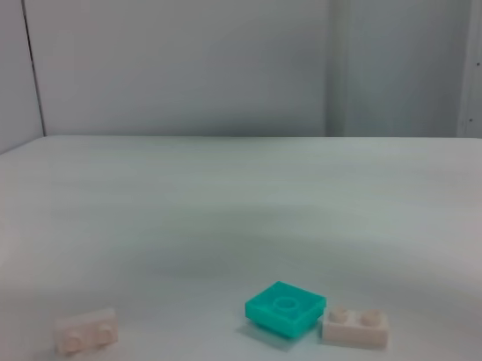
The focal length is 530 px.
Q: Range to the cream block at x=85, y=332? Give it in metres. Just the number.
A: 0.275
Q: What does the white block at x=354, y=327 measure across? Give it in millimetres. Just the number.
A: 19
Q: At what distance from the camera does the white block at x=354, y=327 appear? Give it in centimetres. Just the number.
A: 26.7
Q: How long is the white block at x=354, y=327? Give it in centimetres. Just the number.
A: 3.2
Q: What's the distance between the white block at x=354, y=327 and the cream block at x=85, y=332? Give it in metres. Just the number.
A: 0.135
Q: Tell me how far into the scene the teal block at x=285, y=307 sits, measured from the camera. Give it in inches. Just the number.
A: 11.3
